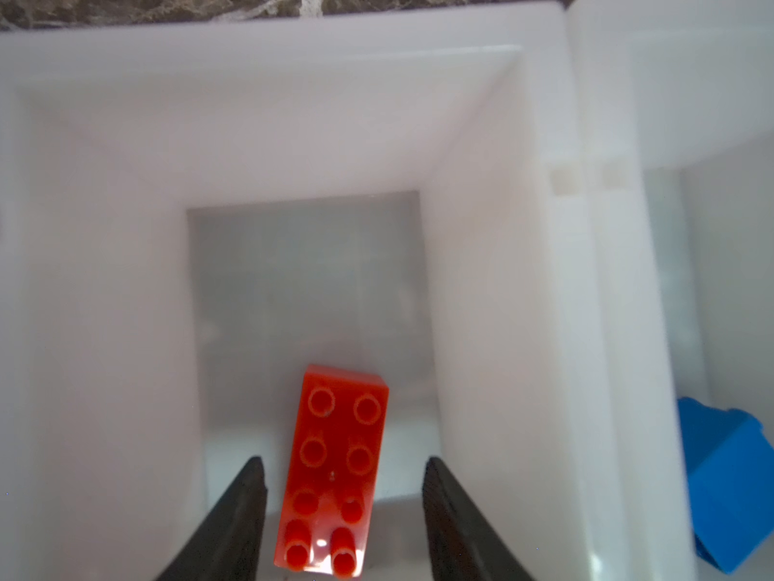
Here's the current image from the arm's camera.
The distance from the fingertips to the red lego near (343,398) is 3 cm.
